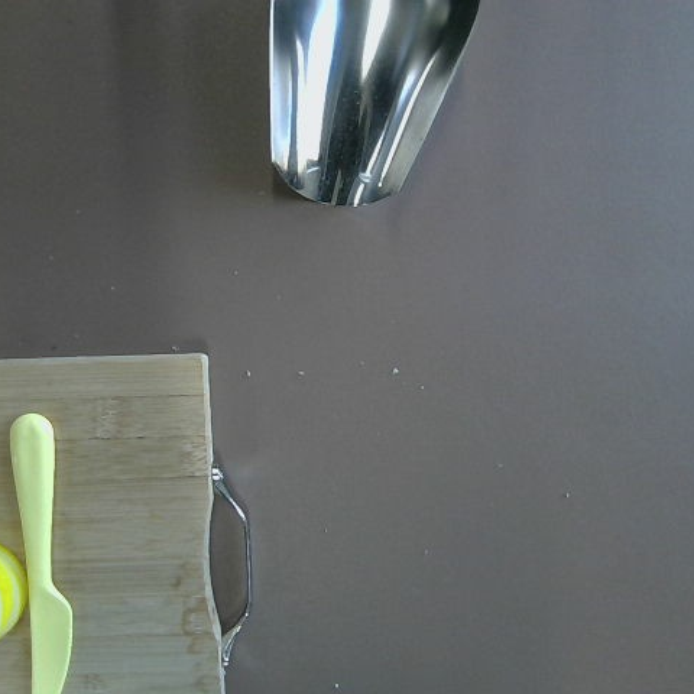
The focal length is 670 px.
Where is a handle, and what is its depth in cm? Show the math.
Location: (32, 433)
Edge pixels: (32, 414), (32, 584)
Apparent size = 584 - 414 = 170 px
Actual size ≈ 9.4 cm
Distance = focal length * actual size / apparent size = 670 * 9.4 / 170 = 37.0 cm
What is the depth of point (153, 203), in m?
0.36
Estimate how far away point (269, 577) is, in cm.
38.1
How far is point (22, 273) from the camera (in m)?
0.36
